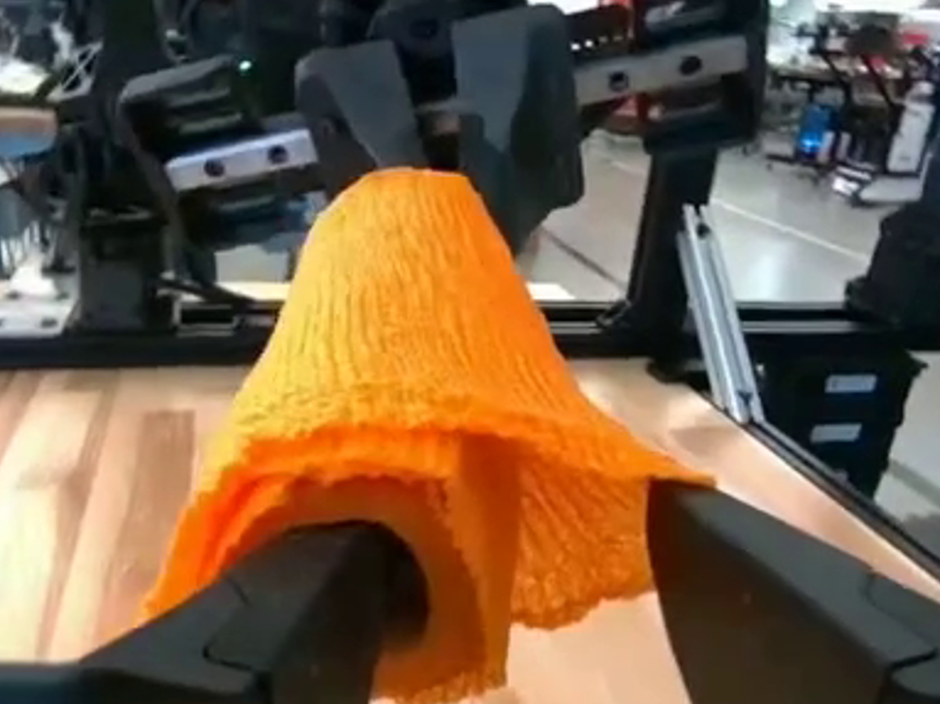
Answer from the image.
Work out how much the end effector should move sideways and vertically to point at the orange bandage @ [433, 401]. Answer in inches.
The end effector points straight at the orange bandage @ [433, 401] after shifting 0.4 inches left and 0.7 inches up.
